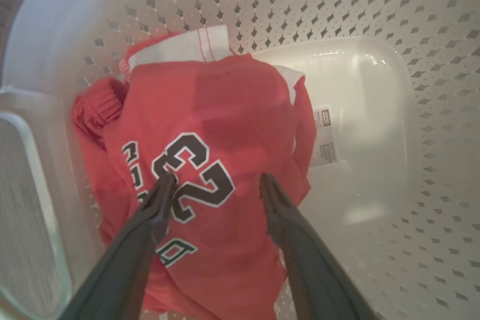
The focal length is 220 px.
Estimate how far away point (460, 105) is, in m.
0.14
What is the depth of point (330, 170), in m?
0.23
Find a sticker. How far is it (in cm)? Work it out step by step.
Location: (325, 142)
Endpoints: (316, 107), (323, 164)
Span in pixels = sqrt((323 - 316)**2 + (164 - 107)**2) = 57 px
Physical span ~ 6.0 cm
Depth = focal length * physical span / span in pixels = 220 * 6.0 / 57 = 23.2 cm
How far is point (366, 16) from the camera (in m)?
0.14
